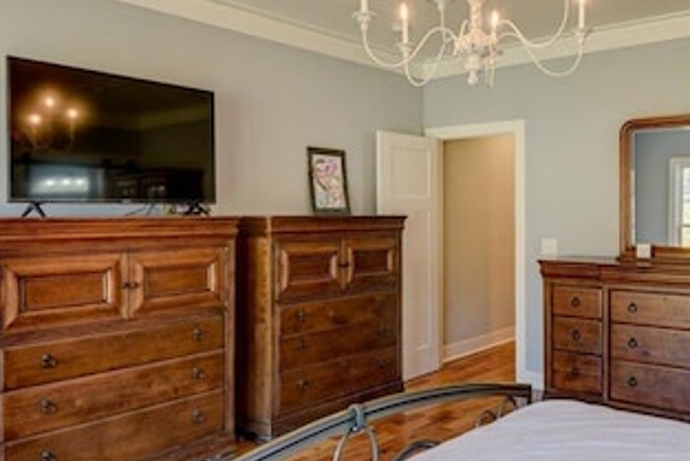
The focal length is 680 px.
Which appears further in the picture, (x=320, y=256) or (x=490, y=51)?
(x=320, y=256)

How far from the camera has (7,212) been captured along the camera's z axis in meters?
3.41

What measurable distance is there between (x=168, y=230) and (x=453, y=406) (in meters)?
2.30

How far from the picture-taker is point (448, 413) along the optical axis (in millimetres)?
4443

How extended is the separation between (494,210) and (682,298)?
300 cm

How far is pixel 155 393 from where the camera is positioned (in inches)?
133

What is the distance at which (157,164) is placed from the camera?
3.72m

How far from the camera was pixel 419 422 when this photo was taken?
4277 mm

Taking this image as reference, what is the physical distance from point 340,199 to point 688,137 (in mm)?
2418

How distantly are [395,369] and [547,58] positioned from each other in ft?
8.31

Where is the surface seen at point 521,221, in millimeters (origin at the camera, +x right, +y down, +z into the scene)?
(1369, -71, 5205)

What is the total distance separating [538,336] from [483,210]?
177 centimetres

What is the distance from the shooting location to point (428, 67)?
5550mm

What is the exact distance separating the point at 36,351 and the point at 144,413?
2.02 ft

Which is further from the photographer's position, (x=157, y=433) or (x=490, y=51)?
(x=157, y=433)

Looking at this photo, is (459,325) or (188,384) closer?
(188,384)

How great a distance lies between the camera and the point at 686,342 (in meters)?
3.86

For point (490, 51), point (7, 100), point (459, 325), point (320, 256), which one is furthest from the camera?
point (459, 325)

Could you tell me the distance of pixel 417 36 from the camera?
4.93 metres

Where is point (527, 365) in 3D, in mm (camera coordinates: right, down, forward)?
(1406, 1024, 5187)

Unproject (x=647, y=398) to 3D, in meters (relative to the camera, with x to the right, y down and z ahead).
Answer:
(1.81, 1.00, 4.01)

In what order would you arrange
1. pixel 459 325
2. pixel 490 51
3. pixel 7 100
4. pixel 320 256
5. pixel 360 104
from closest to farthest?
pixel 490 51 < pixel 7 100 < pixel 320 256 < pixel 360 104 < pixel 459 325

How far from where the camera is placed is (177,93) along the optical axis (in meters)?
3.78
